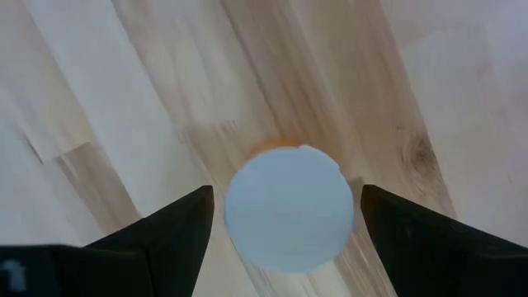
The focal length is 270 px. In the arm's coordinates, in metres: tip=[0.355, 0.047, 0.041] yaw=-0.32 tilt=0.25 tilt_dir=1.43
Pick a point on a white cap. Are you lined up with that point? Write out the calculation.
White cap: pixel (290, 207)
Where the gripper would land: (290, 198)
Gap right in the picture: about -0.001 m
Gap up in the picture: about 0.002 m
Picture right, in the arm's axes = (cos(yaw), sin(yaw)) = (cos(-0.32), sin(-0.32)) = (0.949, -0.315)
Picture up, in the arm's axes = (-sin(yaw), cos(yaw)) = (0.315, 0.949)
Move = gap right * picture right + gap up * picture up = -0.001 * (0.949, -0.315) + 0.002 * (0.315, 0.949) = (0.000, 0.002) m
Target = tip + move = (0.355, 0.047) + (0.000, 0.002) = (0.355, 0.049) m
Length of the move = sqrt(0.000^2 + 0.002^2) = 0.002 m
Lined up (within 0.02 m)? 0.002 < 0.02, so yes
